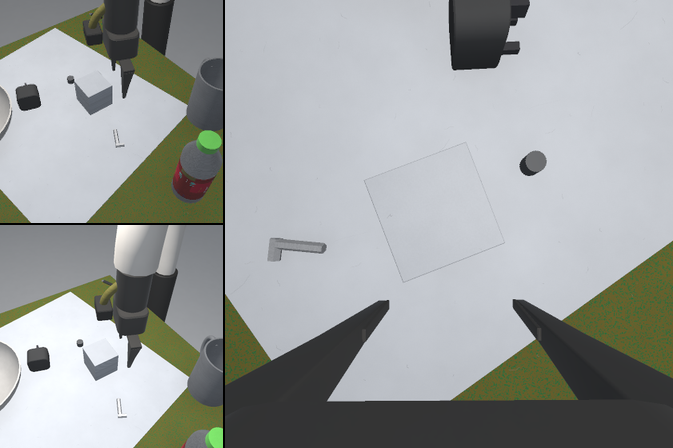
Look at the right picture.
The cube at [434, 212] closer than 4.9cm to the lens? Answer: nope
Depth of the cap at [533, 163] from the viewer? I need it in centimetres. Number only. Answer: 14.8
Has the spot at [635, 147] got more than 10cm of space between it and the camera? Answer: yep
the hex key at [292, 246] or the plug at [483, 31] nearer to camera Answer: plug
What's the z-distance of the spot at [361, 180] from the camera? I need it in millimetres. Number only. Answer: 157
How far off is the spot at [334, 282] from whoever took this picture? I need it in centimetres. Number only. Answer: 15.5
